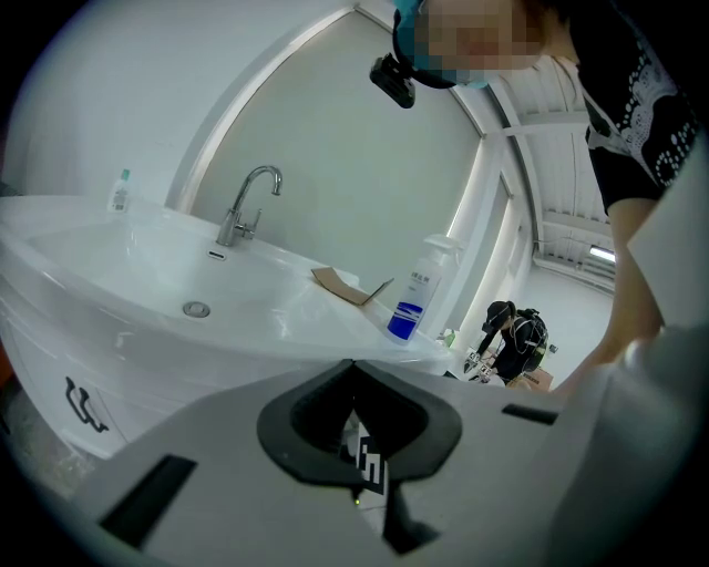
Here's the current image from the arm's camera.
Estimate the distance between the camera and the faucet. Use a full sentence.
Measured from the camera, the faucet is 0.414 meters away.
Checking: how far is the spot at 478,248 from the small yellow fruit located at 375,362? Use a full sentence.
I can't find the small yellow fruit in this picture.
